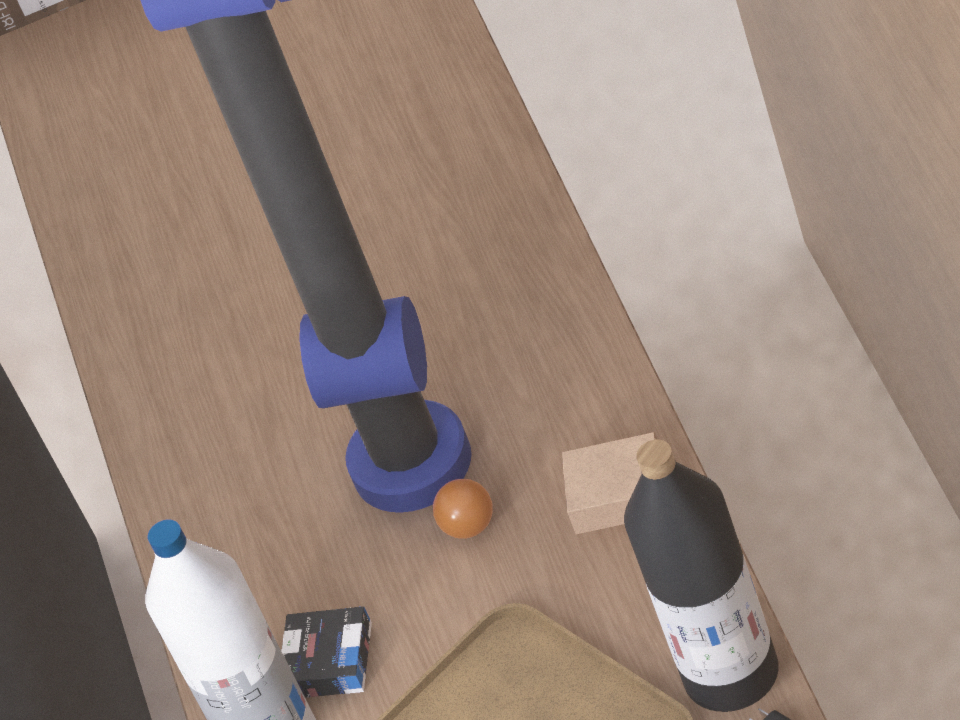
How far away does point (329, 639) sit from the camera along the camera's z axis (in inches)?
127.29

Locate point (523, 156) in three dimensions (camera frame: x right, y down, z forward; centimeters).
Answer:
(4.5, -21.3, 363.4)

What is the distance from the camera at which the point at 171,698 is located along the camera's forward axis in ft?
14.415

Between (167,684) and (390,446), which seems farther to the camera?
(167,684)

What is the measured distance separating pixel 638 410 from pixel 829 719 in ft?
2.881

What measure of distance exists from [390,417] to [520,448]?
0.500 ft

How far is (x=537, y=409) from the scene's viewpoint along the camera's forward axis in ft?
11.131

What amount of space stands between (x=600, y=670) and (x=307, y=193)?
510mm

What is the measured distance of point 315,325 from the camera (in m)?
3.207

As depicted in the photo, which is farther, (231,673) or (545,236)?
(545,236)

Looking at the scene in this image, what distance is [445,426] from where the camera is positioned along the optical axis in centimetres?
336.2

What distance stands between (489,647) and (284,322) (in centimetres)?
51.3

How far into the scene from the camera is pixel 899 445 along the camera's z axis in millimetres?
4355

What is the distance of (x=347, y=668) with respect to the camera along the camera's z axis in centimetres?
320.4

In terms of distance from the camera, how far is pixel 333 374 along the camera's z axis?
3.226 metres

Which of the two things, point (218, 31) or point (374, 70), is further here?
point (374, 70)

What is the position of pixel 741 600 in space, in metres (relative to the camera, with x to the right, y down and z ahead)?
(0.226, 0.208, 3.004)

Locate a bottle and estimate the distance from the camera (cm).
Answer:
(699,583), 295.9 cm
